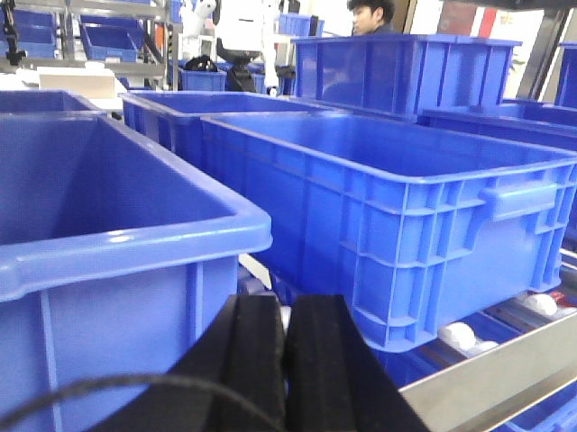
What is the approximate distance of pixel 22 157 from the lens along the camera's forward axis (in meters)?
0.552

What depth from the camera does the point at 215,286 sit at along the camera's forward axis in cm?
24.2

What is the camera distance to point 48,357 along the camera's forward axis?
7.98 inches

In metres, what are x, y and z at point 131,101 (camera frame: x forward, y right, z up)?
(0.888, -0.291, 0.190)

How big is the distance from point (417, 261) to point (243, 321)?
324mm

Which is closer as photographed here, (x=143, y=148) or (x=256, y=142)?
(x=143, y=148)

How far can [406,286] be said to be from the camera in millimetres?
398

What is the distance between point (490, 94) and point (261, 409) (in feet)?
3.671

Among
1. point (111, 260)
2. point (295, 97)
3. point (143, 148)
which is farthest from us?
point (295, 97)

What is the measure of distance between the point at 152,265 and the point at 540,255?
0.471 metres

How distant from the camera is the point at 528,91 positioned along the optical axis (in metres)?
1.250

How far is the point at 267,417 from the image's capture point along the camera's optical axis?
71mm

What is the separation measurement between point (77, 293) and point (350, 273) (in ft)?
0.911

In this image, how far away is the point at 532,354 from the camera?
429 millimetres

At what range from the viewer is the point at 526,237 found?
0.484 meters

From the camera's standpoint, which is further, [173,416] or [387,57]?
[387,57]

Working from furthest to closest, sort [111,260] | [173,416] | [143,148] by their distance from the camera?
[143,148], [111,260], [173,416]

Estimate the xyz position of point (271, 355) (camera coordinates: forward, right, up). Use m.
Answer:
(0.087, -0.001, -0.031)

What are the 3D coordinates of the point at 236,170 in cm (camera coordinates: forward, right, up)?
(60.2, -5.6, 3.6)

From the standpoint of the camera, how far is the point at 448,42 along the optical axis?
2.952 feet

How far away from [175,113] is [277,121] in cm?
17.3

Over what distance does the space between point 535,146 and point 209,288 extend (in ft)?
1.671

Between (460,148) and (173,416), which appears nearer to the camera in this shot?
(173,416)
